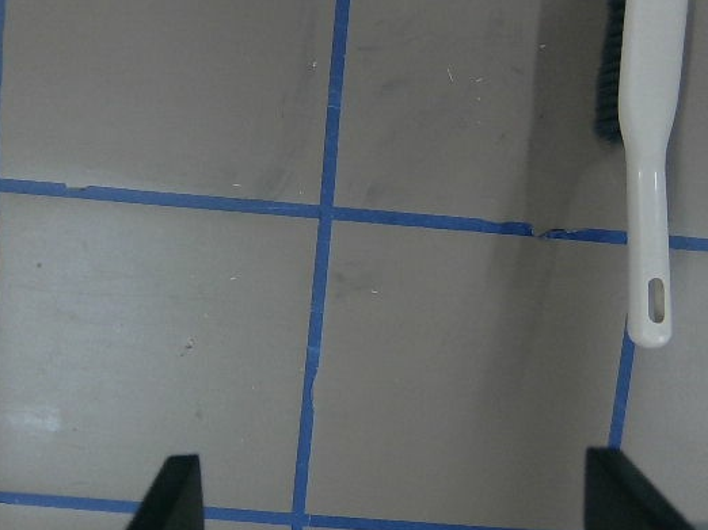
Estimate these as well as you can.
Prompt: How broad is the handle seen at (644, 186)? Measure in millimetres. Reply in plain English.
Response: The handle seen at (644, 186) measures 23mm across.

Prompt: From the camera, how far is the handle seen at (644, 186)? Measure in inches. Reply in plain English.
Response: From the viewpoint of this photo, the handle seen at (644, 186) is 15.7in away.

